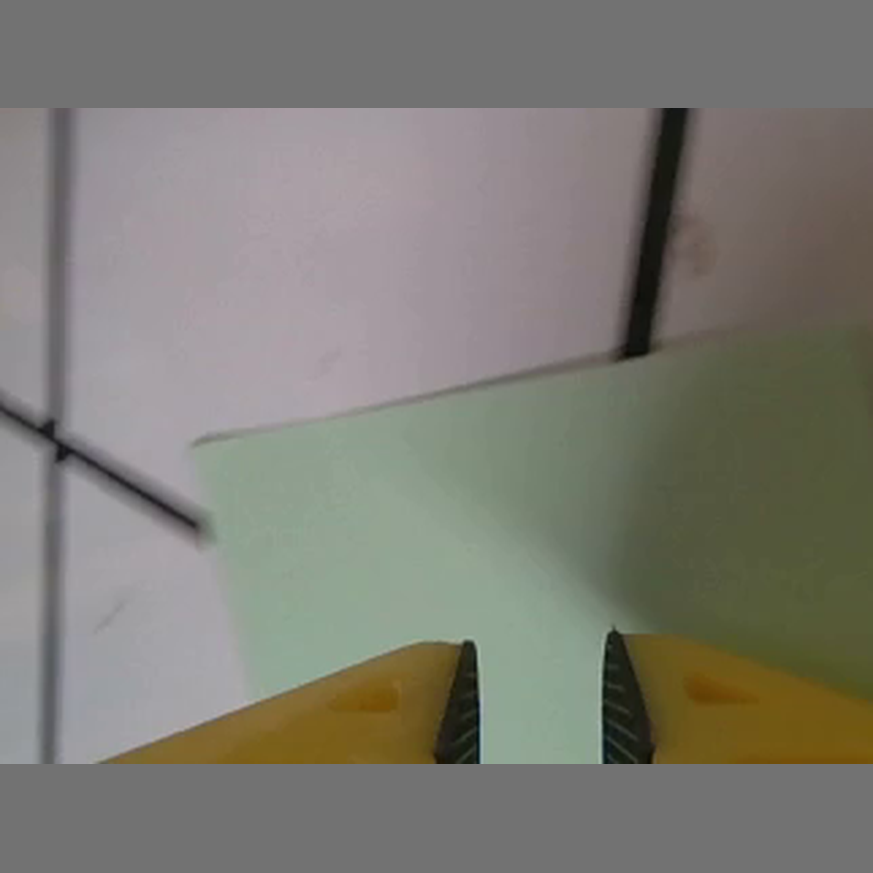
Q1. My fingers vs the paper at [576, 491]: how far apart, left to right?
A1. For the paper at [576, 491]: 0.004 meters right.

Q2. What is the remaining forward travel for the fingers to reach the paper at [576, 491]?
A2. Estimated 0.020 meters.

